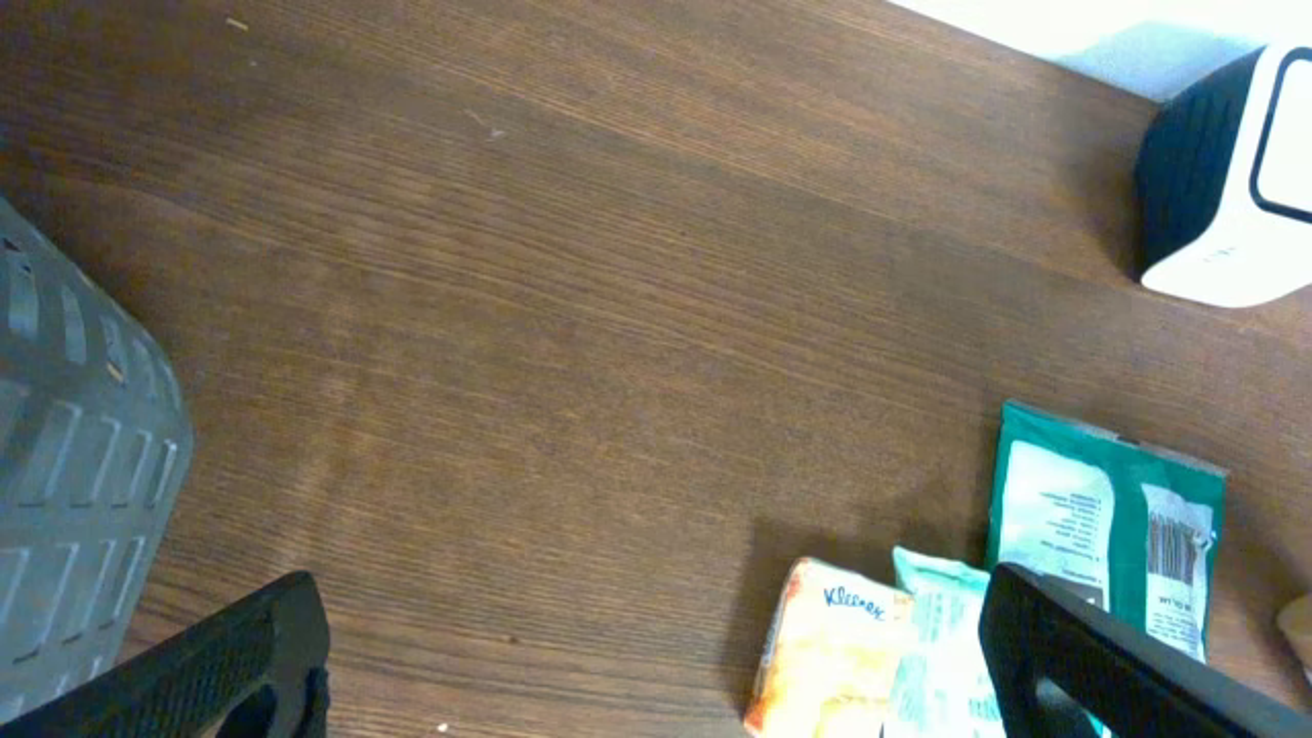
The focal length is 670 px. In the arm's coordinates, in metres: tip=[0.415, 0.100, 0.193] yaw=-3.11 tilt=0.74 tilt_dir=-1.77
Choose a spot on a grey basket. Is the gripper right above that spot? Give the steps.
Grey basket: pixel (97, 439)
Where the gripper would land: (553, 566)
Gap right in the image: about -0.137 m
Gap up in the image: about 0.035 m
Image right, in the arm's axes = (cos(yaw), sin(yaw)) = (cos(-3.11), sin(-3.11)) = (-1.000, -0.032)
Image up, in the arm's axes = (-sin(yaw), cos(yaw)) = (0.032, -1.000)
Move = gap right * image right + gap up * image up = -0.137 * (-1.000, -0.032) + 0.035 * (0.032, -1.000) = (0.138, -0.031) m
Goal = tip + move = (0.415, 0.100) + (0.138, -0.031) = (0.553, 0.069) m
Distance to move = sqrt(0.138^2 + (-0.031)^2) = 0.141 m
Lined up (within 0.02 m)? 0.141 >= 0.02, so no
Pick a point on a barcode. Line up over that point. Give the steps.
Barcode: pixel (1173, 540)
Where the gripper would land: (553, 566)
Gap right in the image: about 0.320 m
Gap up in the image: about 0.016 m
Image right, in the arm's axes = (cos(yaw), sin(yaw)) = (cos(-3.11), sin(-3.11)) = (-1.000, -0.032)
Image up, in the arm's axes = (-sin(yaw), cos(yaw)) = (0.032, -1.000)
Move = gap right * image right + gap up * image up = 0.320 * (-1.000, -0.032) + 0.016 * (0.032, -1.000) = (-0.319, -0.026) m
Goal = tip + move = (0.415, 0.100) + (-0.319, -0.026) = (0.096, 0.074) m
Distance to move = sqrt((-0.319)^2 + (-0.026)^2) = 0.320 m
Lined up already (within 0.02 m)? 0.320 >= 0.02, so no
